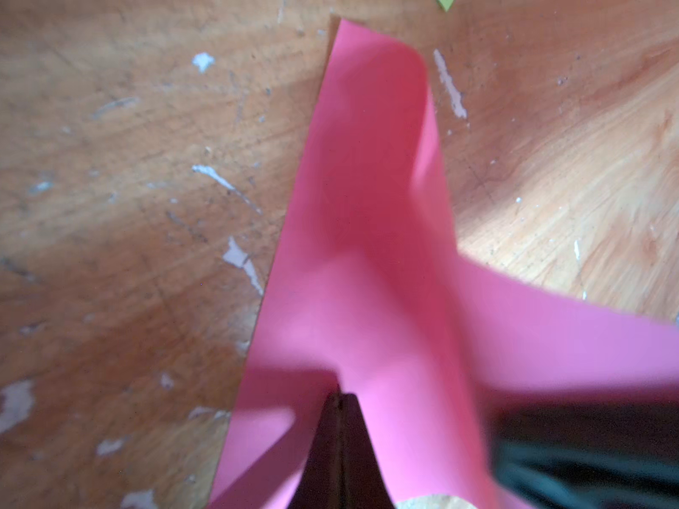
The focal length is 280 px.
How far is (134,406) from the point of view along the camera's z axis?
0.070m

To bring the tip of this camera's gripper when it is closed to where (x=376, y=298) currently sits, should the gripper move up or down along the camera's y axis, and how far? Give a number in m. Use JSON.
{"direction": "up", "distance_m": 0.034}

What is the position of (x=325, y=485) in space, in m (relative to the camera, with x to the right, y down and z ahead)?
(-0.003, 0.047, 0.063)

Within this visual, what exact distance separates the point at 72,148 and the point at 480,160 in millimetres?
140

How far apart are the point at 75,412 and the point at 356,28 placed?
0.403 ft

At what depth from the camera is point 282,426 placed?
0.285 ft

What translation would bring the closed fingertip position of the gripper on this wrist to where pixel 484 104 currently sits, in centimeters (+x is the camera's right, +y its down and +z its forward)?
(6.6, -11.2, 3.1)

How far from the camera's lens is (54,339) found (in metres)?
0.062

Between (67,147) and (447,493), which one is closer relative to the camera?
(67,147)

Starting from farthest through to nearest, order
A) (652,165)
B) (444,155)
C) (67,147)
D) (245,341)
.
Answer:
(652,165)
(444,155)
(245,341)
(67,147)

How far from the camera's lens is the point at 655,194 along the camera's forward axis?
25.5cm

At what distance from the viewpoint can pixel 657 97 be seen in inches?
9.36

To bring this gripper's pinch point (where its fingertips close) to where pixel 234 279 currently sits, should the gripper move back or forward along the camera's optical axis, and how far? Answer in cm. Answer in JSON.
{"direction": "back", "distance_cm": 1.7}

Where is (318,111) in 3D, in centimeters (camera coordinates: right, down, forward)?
(-0.6, -4.1, 8.7)

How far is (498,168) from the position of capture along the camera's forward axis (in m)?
0.135

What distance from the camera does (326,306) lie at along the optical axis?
0.298 ft

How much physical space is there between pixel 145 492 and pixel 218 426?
0.067 ft

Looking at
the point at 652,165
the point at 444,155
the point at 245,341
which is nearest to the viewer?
the point at 245,341

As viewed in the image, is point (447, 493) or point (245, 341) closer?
point (245, 341)

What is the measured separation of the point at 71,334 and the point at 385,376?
8.8 cm

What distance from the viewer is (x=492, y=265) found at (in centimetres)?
13.9

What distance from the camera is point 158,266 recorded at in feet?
0.230

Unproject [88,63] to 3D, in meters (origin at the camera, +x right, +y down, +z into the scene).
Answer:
(-0.054, -0.039, 0.060)

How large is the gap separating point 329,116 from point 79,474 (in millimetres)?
106

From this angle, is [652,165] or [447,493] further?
[652,165]

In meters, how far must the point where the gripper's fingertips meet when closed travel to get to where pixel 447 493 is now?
0.072
